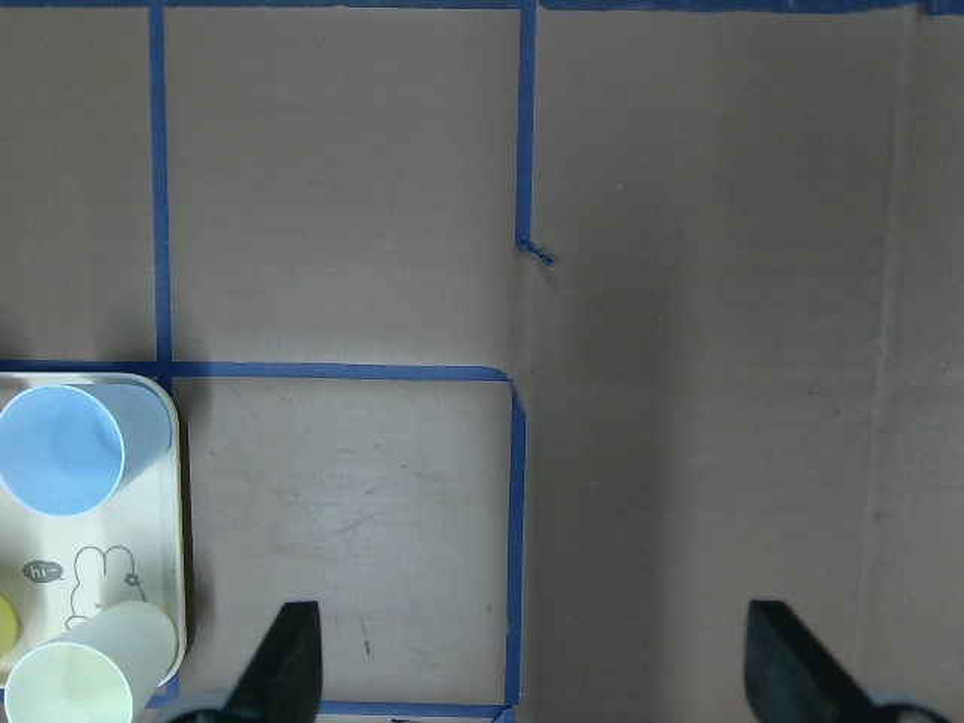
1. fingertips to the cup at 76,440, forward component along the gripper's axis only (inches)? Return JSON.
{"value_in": 11.6}
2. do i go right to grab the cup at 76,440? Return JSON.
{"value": false}
